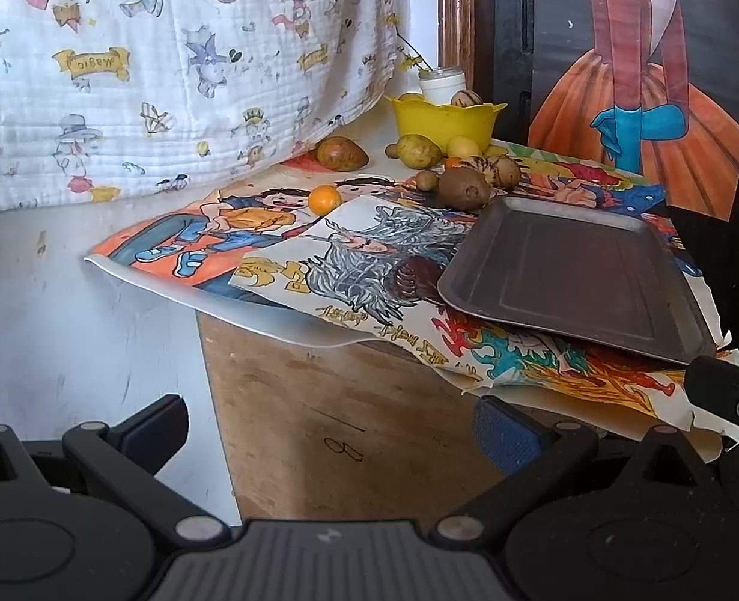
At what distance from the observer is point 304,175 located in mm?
590

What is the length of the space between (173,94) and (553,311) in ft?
1.223

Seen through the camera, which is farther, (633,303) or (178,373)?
(178,373)

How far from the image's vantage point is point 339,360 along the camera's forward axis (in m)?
0.433

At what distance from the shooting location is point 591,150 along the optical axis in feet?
3.174

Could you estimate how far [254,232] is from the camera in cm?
40.1

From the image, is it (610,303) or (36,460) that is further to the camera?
(610,303)

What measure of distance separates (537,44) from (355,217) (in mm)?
836

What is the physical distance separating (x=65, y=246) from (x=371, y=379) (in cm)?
31.1

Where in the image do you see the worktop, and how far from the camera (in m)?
(326, 415), 0.474 m

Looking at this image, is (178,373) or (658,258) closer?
(658,258)

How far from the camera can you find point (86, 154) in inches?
11.95

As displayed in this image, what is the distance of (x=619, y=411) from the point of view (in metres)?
0.192

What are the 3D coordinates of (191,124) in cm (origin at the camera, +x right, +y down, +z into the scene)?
(-16.7, -16.7, 37.6)

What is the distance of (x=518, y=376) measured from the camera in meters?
0.230

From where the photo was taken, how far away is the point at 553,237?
1.394 ft

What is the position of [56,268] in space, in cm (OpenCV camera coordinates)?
(-27.4, -2.7, 32.2)

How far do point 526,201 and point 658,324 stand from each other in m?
0.257
